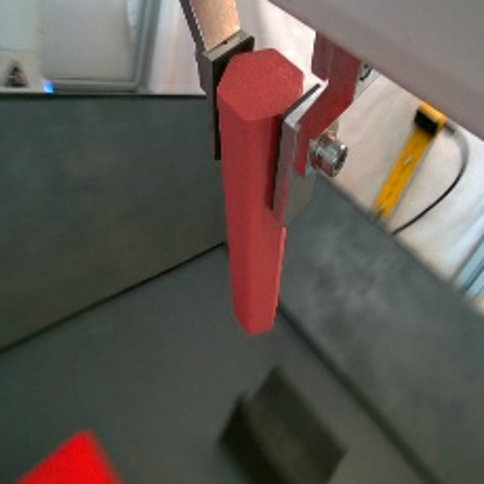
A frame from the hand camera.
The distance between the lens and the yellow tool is 53.8cm.
